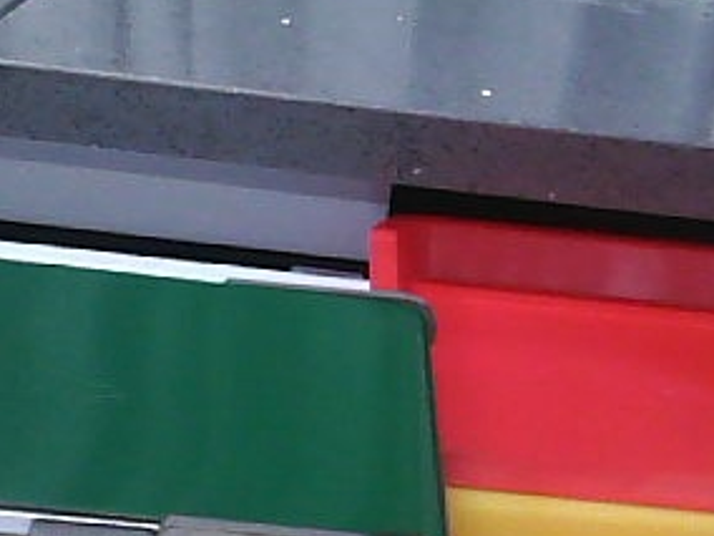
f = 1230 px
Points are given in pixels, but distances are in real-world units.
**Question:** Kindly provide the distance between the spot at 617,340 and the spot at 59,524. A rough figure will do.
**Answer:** 35 cm.

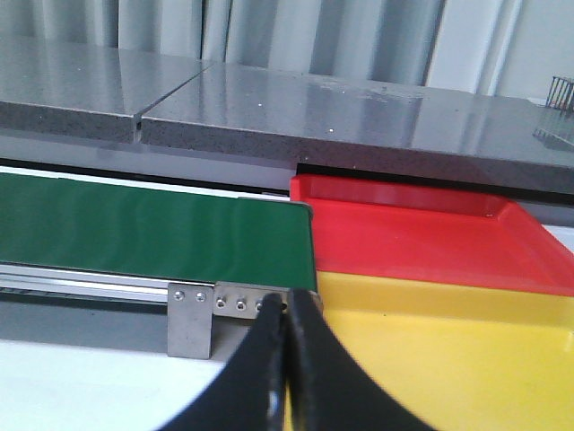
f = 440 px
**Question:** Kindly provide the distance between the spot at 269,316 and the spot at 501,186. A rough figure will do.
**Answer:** 60 cm.

